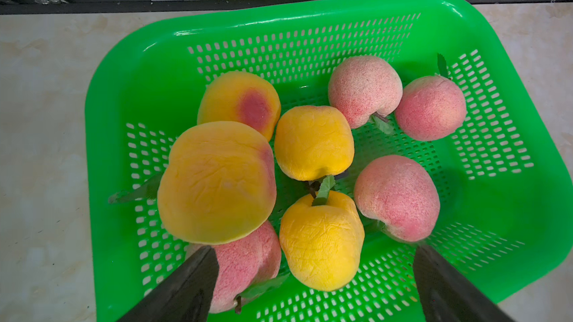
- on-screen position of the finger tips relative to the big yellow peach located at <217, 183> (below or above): below
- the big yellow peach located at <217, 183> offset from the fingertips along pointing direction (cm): 4
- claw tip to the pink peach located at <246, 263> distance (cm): 9
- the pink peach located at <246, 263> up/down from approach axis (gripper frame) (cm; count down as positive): 6
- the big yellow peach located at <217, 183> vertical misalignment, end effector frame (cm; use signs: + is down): -1
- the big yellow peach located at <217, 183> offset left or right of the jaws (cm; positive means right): -5
